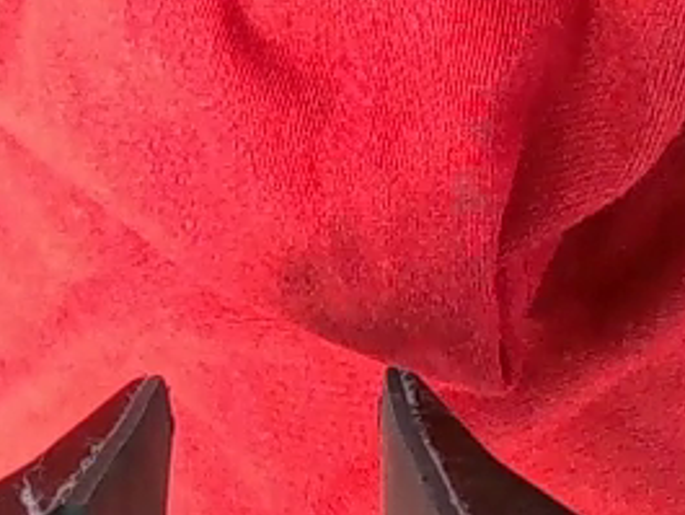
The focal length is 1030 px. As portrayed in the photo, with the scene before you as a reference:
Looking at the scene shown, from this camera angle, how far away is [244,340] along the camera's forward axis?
0.205 meters

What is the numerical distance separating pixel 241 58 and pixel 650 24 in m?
0.060

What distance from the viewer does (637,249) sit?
0.525ft

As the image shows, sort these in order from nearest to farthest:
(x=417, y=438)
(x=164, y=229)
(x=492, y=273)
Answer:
(x=417, y=438)
(x=492, y=273)
(x=164, y=229)

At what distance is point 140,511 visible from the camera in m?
0.116

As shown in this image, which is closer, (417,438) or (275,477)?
(417,438)

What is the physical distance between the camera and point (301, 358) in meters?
0.201

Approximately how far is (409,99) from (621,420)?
0.240 feet

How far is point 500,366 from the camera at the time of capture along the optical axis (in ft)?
0.505

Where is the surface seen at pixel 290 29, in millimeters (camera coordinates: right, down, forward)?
(-8, -33, 149)

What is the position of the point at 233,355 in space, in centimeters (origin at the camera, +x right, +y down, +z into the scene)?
(-2.2, 2.0, 20.8)

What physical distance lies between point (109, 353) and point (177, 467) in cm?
3.1

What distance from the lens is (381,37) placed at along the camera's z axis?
0.462 ft

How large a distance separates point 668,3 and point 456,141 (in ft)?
0.102

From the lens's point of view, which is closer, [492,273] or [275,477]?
[492,273]

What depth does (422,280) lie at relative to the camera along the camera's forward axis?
14.6cm

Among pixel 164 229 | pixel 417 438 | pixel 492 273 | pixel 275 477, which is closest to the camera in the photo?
pixel 417 438

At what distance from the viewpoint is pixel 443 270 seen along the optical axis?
5.64 inches

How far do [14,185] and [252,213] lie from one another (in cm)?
8.5

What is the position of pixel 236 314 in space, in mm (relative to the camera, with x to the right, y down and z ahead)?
(-21, 11, 202)

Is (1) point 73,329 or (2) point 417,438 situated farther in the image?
(1) point 73,329

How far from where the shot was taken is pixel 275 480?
0.217 m

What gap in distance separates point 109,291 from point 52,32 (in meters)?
0.064
